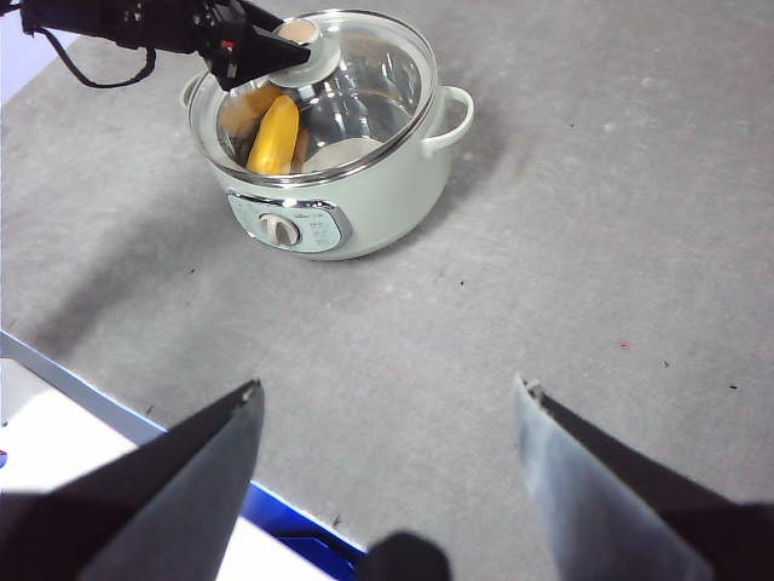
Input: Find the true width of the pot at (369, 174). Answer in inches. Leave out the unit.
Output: 9
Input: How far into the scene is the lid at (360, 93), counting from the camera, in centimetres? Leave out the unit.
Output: 59
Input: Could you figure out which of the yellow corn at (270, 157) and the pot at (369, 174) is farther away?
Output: yellow corn
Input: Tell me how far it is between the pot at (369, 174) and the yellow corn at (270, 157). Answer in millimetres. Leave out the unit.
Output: 143
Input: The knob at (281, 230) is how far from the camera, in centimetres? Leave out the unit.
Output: 50
